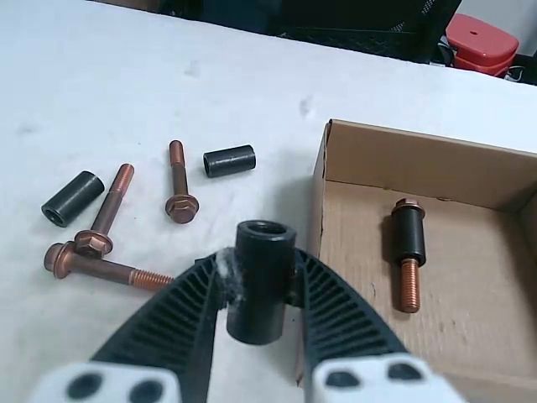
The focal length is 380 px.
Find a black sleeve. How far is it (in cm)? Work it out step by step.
Position in the image: (263, 238)
Edge pixels: (222, 281), (291, 284)
Apparent size = √((291 − 222)² + (284 − 281)²) = 69 px
Real size ≈ 2.3 cm
Distance from the camera = focal length × real size / apparent size = 380 × 2.3 / 69 = 12.7 cm
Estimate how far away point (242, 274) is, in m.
0.121
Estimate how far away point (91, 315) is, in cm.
19.6
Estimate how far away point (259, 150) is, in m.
0.302
